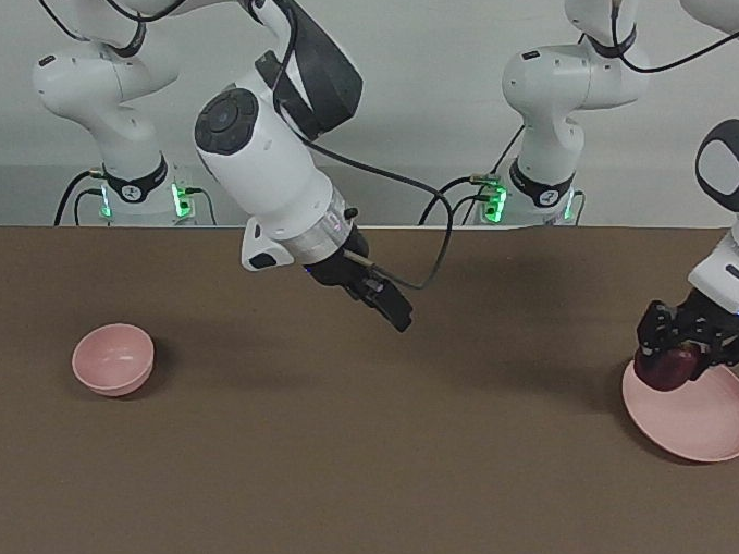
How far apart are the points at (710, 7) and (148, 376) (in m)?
0.88
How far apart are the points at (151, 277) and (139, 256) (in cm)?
6.0
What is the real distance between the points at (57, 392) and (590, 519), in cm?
79.7
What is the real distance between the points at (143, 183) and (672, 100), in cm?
139.8
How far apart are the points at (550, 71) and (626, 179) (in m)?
1.03
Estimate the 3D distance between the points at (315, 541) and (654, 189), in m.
1.69
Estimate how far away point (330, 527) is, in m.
0.90
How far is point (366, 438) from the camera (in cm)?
98.5
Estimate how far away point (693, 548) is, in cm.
89.0
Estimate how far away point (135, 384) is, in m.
1.02
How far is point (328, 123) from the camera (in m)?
0.68
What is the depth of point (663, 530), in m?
0.90
